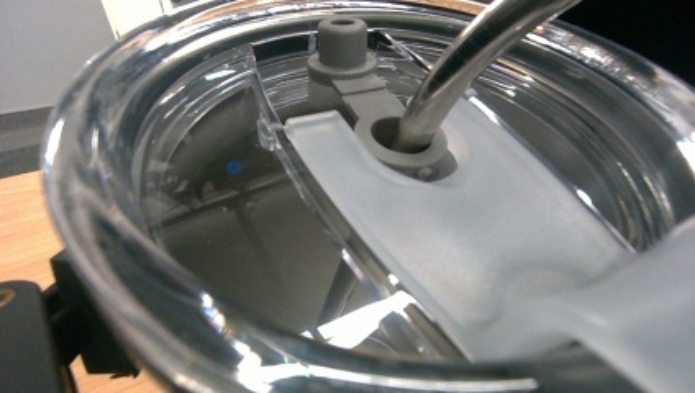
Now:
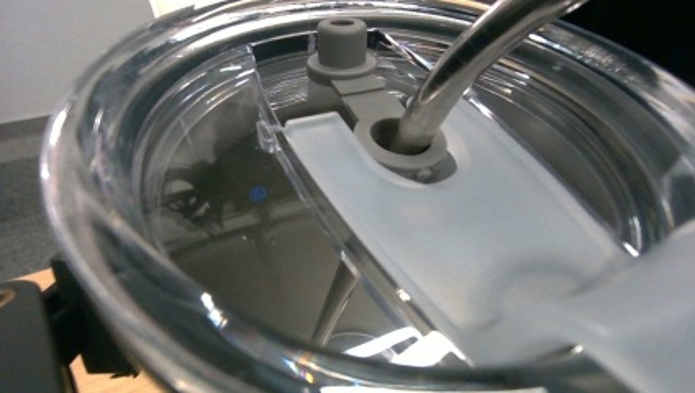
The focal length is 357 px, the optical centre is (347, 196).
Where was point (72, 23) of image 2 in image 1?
[20, 22]
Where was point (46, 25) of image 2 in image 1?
out of view
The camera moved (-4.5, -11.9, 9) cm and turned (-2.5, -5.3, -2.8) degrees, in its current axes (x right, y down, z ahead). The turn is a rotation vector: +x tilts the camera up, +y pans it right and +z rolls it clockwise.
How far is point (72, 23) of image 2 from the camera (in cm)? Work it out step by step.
Same point in image 1: (20, 22)
Lens distortion: small
With the camera's turn undone = (20, 22) rotated by (2.5, 5.3, 2.8) degrees = (78, 2)
Disparity in y = 2 - 23 = -21 px
Pixels from centre = 2 - 196 = -194 px
Depth = (focal length * move down - pixels from centre * move ahead) / disparity = (357 * (-11.9) - (-194) * 9) / (-21) = (-4248.3 - (-1746)) / (-21) = -2502.3 / (-21) = 119.2 cm
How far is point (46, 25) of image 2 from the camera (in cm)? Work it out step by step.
Same point in image 1: out of view, so can't triangulate
Depth by eye: about 117.4 cm
